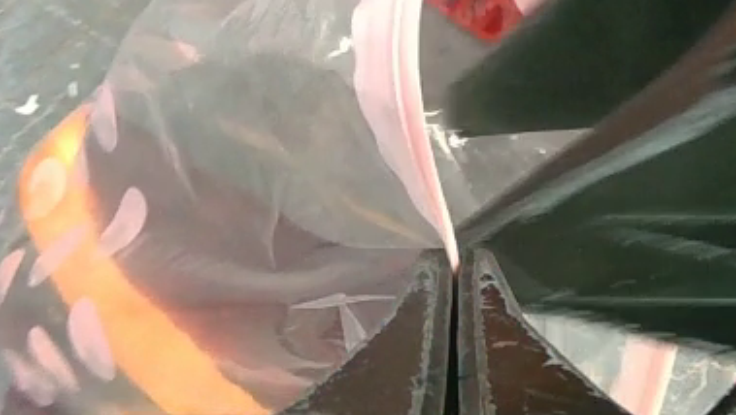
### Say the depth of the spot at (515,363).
9.5 centimetres

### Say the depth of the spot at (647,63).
19.6 centimetres

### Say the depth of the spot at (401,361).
9.7 centimetres

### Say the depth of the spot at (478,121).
21.3 centimetres

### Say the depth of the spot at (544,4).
19.3 centimetres

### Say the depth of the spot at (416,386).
9.0 centimetres

